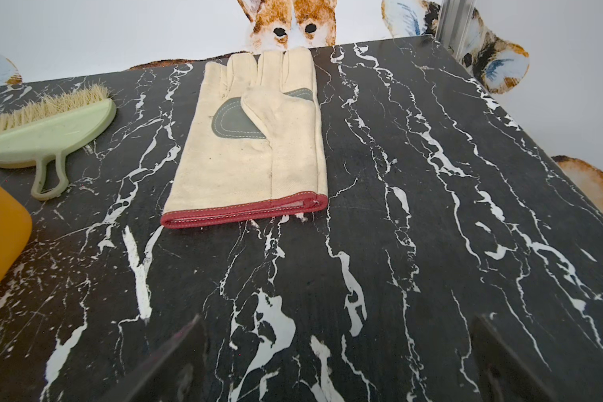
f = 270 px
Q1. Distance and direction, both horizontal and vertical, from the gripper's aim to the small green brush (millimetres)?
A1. Needs 318 millimetres left and 1 millimetre up to point at the small green brush.

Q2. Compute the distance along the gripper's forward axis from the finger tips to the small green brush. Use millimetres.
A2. Roughly 197 millimetres.

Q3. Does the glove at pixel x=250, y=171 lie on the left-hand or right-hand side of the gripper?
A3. I'd say left.

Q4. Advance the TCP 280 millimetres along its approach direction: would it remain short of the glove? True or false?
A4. False

